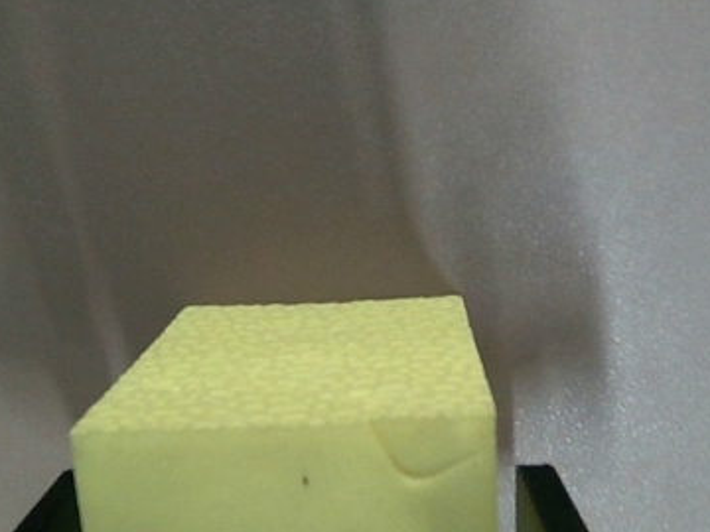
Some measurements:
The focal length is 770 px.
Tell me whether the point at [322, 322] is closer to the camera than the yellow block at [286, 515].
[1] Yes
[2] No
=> 2
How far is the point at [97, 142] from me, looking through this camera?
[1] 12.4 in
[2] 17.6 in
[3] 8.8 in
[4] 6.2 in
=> 4
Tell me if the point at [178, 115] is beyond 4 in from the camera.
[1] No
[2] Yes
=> 2
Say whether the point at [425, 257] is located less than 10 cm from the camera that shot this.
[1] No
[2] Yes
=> 1
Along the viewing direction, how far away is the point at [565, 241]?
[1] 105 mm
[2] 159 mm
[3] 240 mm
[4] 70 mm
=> 2
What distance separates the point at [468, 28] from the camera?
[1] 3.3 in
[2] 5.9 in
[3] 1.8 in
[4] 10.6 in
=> 2
